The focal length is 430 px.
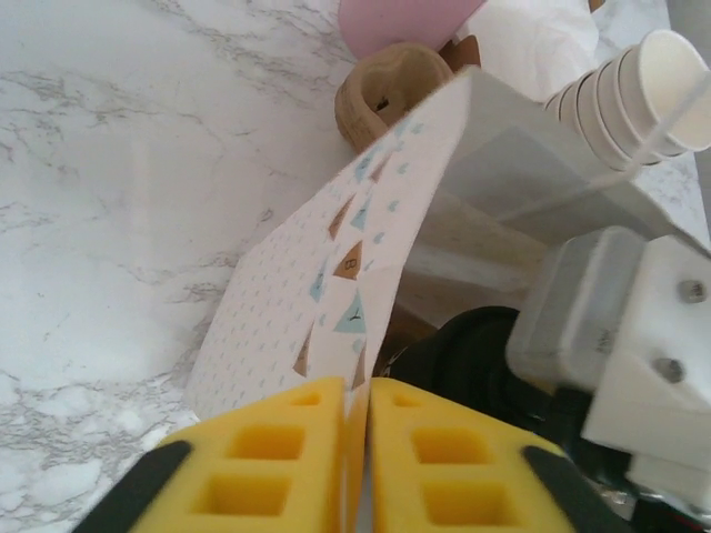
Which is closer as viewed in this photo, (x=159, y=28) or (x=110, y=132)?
(x=110, y=132)

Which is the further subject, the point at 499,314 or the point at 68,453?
the point at 68,453

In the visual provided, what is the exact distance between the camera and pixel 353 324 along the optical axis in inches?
4.13

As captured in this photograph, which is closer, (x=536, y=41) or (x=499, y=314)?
(x=499, y=314)

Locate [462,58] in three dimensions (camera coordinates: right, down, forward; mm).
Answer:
(107, -202, 420)

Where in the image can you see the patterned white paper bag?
(323, 279)

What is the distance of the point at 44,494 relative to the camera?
27.4 centimetres

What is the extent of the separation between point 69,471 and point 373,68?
356 millimetres

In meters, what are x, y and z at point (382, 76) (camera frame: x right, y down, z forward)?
(0.024, -0.152, 0.347)

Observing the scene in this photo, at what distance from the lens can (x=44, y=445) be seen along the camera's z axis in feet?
0.912

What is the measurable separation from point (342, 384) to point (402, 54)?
1.077 feet

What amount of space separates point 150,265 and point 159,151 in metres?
0.089

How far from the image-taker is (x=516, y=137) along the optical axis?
135 millimetres

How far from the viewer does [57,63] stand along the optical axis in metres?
0.312

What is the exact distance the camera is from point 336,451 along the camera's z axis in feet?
0.220

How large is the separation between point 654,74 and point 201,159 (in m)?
0.330

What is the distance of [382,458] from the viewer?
6.3 centimetres

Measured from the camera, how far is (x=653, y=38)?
28.9cm
